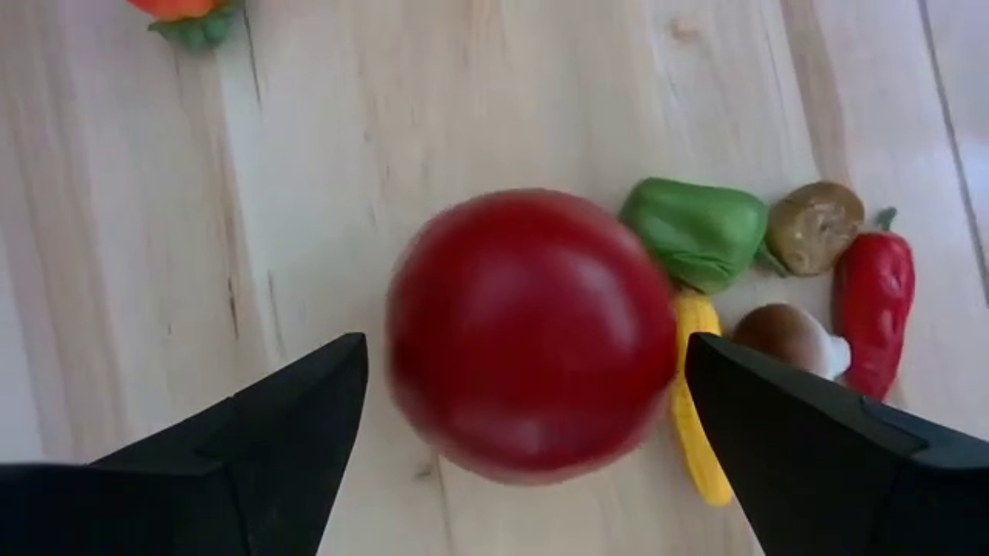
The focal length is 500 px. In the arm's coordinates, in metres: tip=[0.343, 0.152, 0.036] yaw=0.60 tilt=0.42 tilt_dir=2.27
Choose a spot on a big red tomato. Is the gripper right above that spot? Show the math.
Big red tomato: at (526, 334)
Spot straight below the gripper: (539, 358)
Gap right in the picture ≈ -0.003 m
Gap up in the picture ≈ 0.006 m
Picture right, in the arm's axes = (cos(yaw), sin(yaw)) = (cos(0.60), sin(0.60)) = (0.825, 0.565)
Picture up, in the arm's axes = (-sin(yaw), cos(yaw)) = (-0.565, 0.825)
Move = gap right × picture right + gap up × picture up = -0.003 × (0.825, 0.565) + 0.006 × (-0.565, 0.825) = (-0.006, 0.003) m
New position = tip + move = (0.343, 0.152) + (-0.006, 0.003) = (0.337, 0.155) m
Distance to move = √((-0.006)² + 0.003²) = 0.007 m
Lined up (within 0.02 m)? 0.007 < 0.02, so yes
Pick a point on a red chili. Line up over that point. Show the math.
Red chili: at (875, 309)
Spot straight below the gripper: (539, 358)
Gap right in the picture ≈ 0.097 m
Gap up in the picture ≈ 0.011 m
Picture right, in the arm's axes = (cos(yaw), sin(yaw)) = (cos(0.60), sin(0.60)) = (0.825, 0.565)
Picture up, in the arm's axes = (-sin(yaw), cos(yaw)) = (-0.565, 0.825)
Move = gap right × picture right + gap up × picture up = 0.097 × (0.825, 0.565) + 0.011 × (-0.565, 0.825) = (0.074, 0.064) m
New position = tip + move = (0.343, 0.152) + (0.074, 0.064) = (0.417, 0.216) m
Distance to move = √(0.074² + 0.064²) = 0.098 m
Lined up before moving (within 0.02 m)? 0.098 ≥ 0.02, so no
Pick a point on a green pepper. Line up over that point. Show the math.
Green pepper: at (697, 229)
Spot straight below the gripper: (539, 358)
Gap right in the picture ≈ 0.042 m
Gap up in the picture ≈ 0.032 m
Picture right, in the arm's axes = (cos(yaw), sin(yaw)) = (cos(0.60), sin(0.60)) = (0.825, 0.565)
Picture up, in the arm's axes = (-sin(yaw), cos(yaw)) = (-0.565, 0.825)
Move = gap right × picture right + gap up × picture up = 0.042 × (0.825, 0.565) + 0.032 × (-0.565, 0.825) = (0.017, 0.050) m
New position = tip + move = (0.343, 0.152) + (0.017, 0.050) = (0.360, 0.202) m
Distance to move = √(0.017² + 0.050²) = 0.053 m
Lined up before moving (within 0.02 m)? 0.053 ≥ 0.02, so no
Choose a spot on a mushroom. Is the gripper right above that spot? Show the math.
Mushroom: at (787, 334)
Spot straight below the gripper: (539, 358)
Gap right in the picture ≈ 0.068 m
Gap up in the picture ≈ 0.004 m
Picture right, in the arm's axes = (cos(yaw), sin(yaw)) = (cos(0.60), sin(0.60)) = (0.825, 0.565)
Picture up, in the arm's axes = (-sin(yaw), cos(yaw)) = (-0.565, 0.825)
Move = gap right × picture right + gap up × picture up = 0.068 × (0.825, 0.565) + 0.004 × (-0.565, 0.825) = (0.054, 0.042) m
New position = tip + move = (0.343, 0.152) + (0.054, 0.042) = (0.397, 0.194) m
Distance to move = √(0.054² + 0.042²) = 0.068 m
Lined up (within 0.02 m)? 0.068 ≥ 0.02, so no
